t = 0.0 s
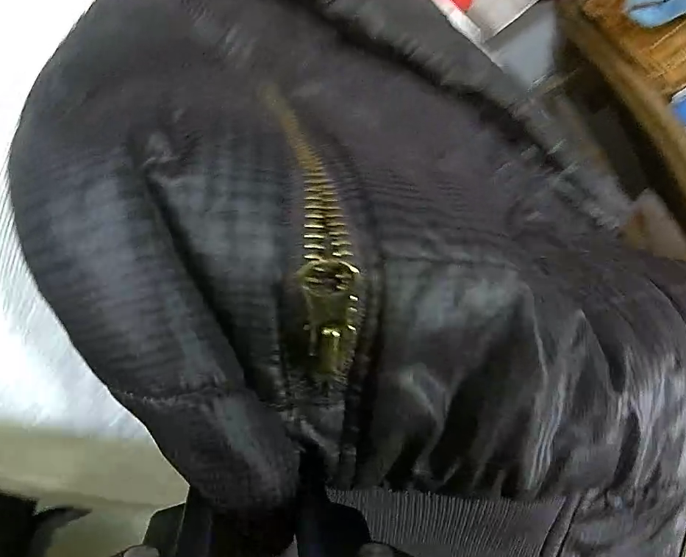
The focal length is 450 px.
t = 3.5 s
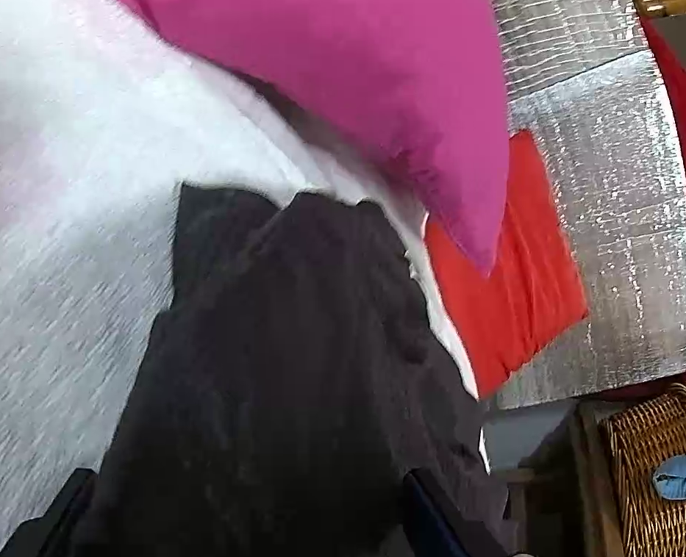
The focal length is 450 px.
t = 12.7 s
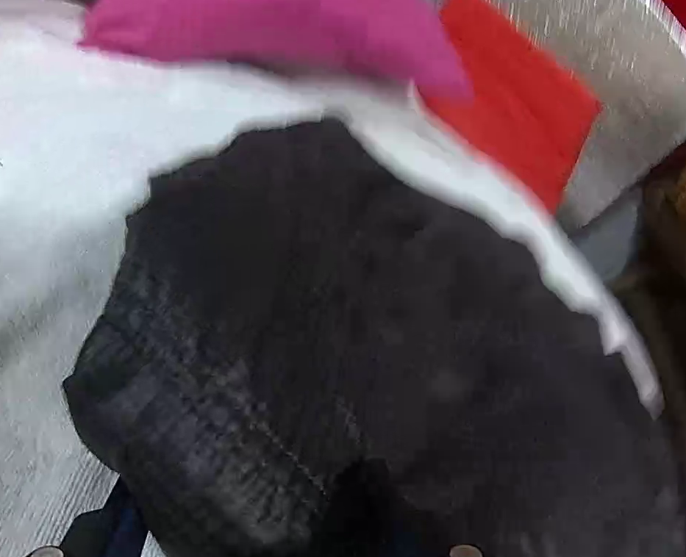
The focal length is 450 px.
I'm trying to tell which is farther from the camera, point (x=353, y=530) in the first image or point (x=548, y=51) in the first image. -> point (x=548, y=51) in the first image
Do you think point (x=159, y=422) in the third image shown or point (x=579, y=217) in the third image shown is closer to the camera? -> point (x=159, y=422) in the third image shown
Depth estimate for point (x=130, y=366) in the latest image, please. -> 11.8 cm
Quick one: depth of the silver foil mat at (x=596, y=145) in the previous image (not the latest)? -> 77.4 cm
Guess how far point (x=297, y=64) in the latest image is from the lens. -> 41.9 cm
